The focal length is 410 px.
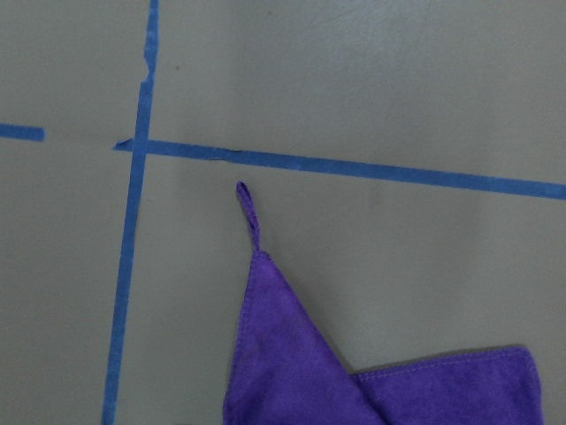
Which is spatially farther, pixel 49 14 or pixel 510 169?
pixel 49 14

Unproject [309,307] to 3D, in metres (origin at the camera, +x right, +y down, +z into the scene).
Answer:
(0.018, 0.066, 0.281)

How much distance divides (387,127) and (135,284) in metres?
0.20

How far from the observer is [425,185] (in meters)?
0.27

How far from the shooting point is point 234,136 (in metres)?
0.28

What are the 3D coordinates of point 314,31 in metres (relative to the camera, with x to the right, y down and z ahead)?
(0.021, -0.122, 0.277)

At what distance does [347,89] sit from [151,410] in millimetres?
261

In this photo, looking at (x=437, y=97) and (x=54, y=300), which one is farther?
(x=54, y=300)

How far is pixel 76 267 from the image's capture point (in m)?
0.29

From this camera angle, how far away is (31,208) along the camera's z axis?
0.29m

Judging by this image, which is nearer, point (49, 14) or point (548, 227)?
point (548, 227)

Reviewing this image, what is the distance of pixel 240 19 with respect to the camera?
0.921 ft

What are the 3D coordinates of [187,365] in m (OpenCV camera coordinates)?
(-0.068, 0.108, 0.286)

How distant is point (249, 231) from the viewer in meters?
0.28

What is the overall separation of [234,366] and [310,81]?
0.647 ft

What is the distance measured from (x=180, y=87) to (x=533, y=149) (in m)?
0.24

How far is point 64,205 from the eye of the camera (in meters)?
0.29

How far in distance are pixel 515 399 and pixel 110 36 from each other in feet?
1.21

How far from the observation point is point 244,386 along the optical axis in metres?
0.27

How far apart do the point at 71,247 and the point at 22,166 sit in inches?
2.70

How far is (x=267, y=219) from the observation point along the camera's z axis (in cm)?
28.1
